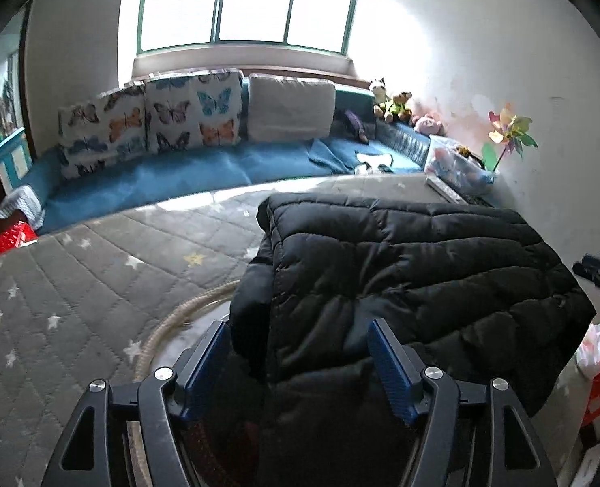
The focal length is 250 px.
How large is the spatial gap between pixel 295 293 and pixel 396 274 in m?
0.08

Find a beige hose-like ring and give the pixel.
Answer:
(185, 312)

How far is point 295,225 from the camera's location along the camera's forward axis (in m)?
0.20

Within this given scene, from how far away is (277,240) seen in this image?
194 millimetres

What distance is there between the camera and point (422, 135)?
156.2cm

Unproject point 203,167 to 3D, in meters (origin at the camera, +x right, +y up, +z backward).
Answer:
(-0.500, 0.402, -1.197)

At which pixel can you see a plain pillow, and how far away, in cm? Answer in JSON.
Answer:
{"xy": [292, 107], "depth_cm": 155.0}

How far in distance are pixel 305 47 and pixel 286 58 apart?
1.274ft

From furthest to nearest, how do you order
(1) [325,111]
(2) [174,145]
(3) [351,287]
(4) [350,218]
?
(1) [325,111] > (2) [174,145] > (4) [350,218] > (3) [351,287]

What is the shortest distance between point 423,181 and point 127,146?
160.2 cm

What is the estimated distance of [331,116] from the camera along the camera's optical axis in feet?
5.61

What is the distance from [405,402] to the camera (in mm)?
64

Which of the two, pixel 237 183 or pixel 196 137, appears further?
pixel 196 137

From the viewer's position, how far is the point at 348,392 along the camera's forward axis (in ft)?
0.40

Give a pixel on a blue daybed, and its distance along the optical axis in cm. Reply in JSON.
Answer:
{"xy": [176, 174], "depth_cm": 111.1}

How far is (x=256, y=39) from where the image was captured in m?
1.89

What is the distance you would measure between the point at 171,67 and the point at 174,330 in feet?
7.80

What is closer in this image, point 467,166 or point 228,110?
point 467,166

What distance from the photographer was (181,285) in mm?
263

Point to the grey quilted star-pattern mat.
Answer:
[75,283]

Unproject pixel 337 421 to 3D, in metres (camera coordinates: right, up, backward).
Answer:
(0.021, -0.098, -0.112)

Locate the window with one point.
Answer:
(245, 12)

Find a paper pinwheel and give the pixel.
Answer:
(508, 131)
